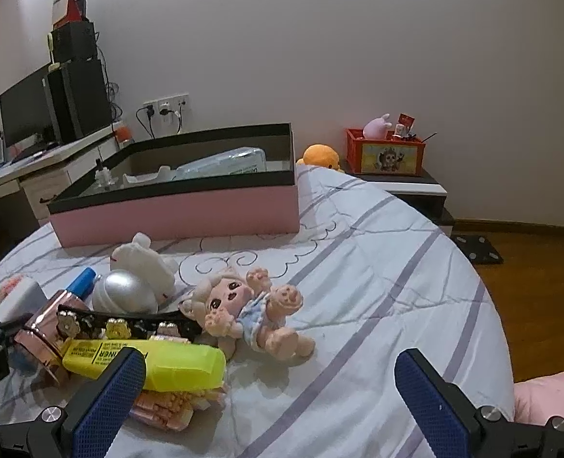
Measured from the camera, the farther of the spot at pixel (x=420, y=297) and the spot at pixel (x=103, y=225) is the spot at pixel (x=103, y=225).
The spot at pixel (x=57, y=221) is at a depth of 27 centimeters.
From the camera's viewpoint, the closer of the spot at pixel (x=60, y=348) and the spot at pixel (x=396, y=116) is the spot at pixel (x=60, y=348).
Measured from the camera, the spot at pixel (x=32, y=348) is 12 centimeters away.
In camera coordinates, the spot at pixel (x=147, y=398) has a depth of 11 centimeters.
